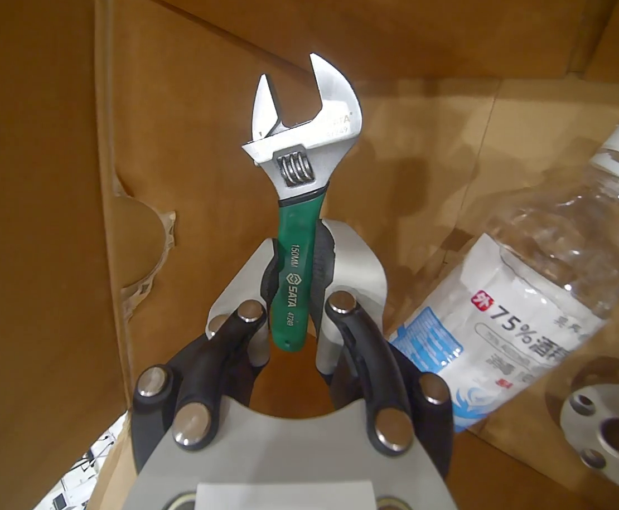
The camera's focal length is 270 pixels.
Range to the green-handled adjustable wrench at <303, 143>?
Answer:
It's roughly 0.102 m from the lens.
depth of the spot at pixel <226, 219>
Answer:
It's 0.173 m away.
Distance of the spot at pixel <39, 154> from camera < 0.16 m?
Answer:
yes
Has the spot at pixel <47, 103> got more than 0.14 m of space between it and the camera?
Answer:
no
